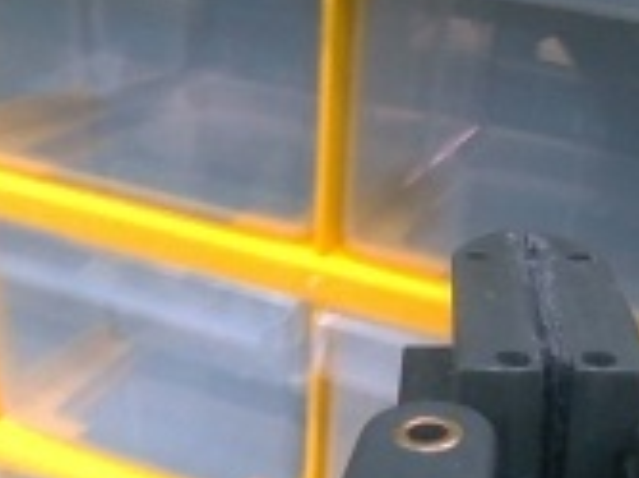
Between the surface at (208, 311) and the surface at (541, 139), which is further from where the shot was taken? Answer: I'd go with the surface at (208, 311).
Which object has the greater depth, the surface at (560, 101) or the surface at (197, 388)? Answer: It's the surface at (197, 388).
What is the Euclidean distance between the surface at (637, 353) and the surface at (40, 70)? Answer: Best guess: 190 millimetres.
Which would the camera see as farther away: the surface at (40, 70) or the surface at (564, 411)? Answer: The surface at (40, 70) is the farther one.
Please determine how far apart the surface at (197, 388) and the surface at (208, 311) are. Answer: approx 38 millimetres
